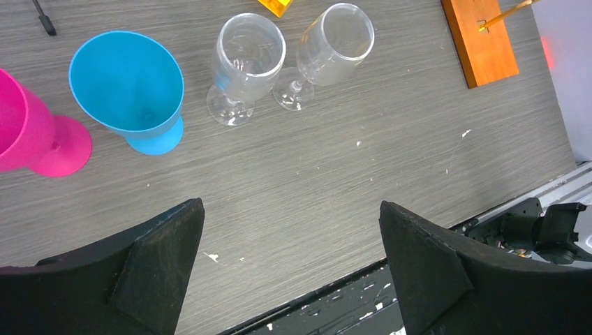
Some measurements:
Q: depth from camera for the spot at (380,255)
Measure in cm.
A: The depth is 48.5 cm.
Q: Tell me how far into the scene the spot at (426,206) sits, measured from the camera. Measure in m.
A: The spot at (426,206) sits about 0.522 m away.
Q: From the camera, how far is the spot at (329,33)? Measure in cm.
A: Roughly 31.5 cm from the viewpoint.
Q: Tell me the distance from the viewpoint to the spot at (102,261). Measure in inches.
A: Approximately 2.9 in.
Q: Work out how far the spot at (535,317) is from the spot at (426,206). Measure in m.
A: The distance is about 0.501 m.
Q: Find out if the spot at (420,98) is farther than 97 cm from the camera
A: No.
